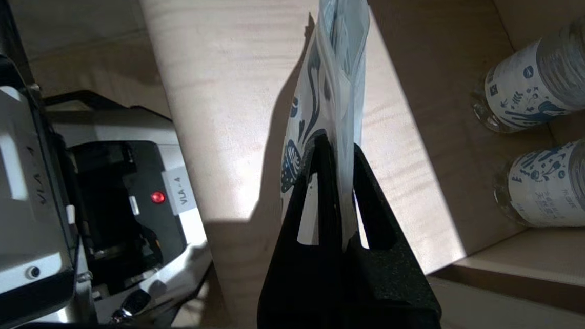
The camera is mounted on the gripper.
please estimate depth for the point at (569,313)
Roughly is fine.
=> 7 inches
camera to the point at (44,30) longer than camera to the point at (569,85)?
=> yes
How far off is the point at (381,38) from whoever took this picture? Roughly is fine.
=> 13 inches
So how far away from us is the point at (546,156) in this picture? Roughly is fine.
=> 10 inches
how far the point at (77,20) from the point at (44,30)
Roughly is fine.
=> 4 inches
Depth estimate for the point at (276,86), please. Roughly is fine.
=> 12 inches
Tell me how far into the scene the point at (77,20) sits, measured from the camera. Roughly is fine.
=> 41 inches
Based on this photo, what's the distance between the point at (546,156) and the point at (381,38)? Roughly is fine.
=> 7 inches
